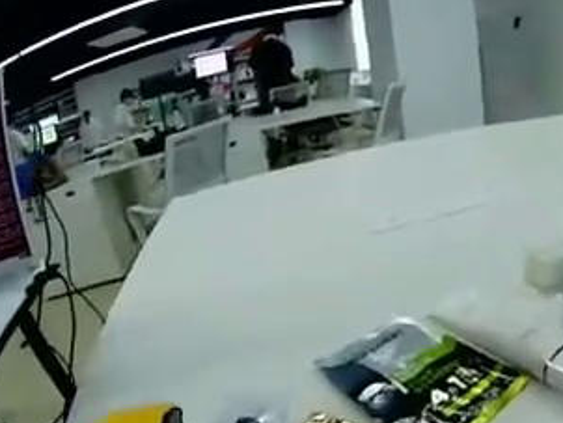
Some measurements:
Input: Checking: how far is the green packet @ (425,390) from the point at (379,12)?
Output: That's roughly 310.3 cm.
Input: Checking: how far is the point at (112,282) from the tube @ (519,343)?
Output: That's roughly 282.0 cm.
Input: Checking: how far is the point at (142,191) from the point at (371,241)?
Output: That's roughly 242.0 cm.
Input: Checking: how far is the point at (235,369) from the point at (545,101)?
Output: That's roughly 343.8 cm.
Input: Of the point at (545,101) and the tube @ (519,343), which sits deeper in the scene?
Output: The point at (545,101) is farther.
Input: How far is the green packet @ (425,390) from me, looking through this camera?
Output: The depth is 28.6 cm.
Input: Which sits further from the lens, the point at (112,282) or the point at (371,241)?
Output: The point at (112,282), I'd say.
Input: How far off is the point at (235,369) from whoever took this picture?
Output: The depth is 39.0 cm.
